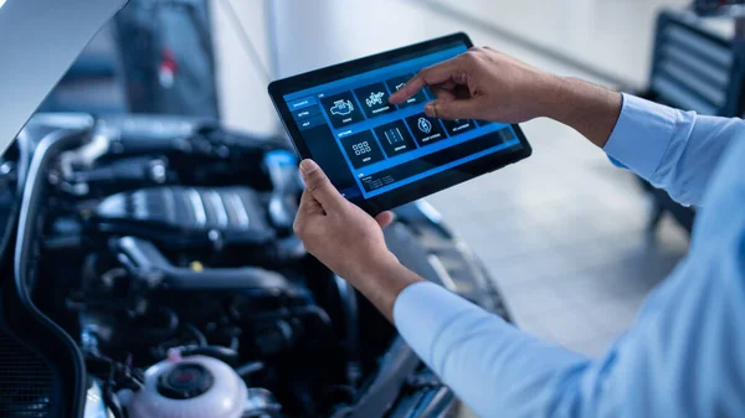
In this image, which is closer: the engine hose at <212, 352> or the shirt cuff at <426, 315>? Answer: the shirt cuff
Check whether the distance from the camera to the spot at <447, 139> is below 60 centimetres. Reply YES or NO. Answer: NO
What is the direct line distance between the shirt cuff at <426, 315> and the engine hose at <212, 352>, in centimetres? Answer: ~46 centimetres
